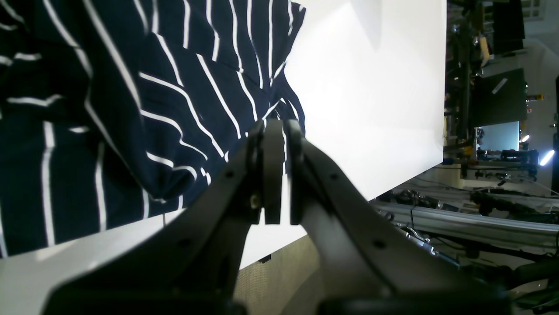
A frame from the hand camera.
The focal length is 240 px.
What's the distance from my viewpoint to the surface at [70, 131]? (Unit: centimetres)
Approximately 14.8 centimetres.
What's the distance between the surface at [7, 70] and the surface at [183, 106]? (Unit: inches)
Approximately 3.9 inches.
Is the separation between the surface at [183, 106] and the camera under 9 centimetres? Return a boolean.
False
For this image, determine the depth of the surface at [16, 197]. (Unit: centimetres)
Approximately 13.1 centimetres.
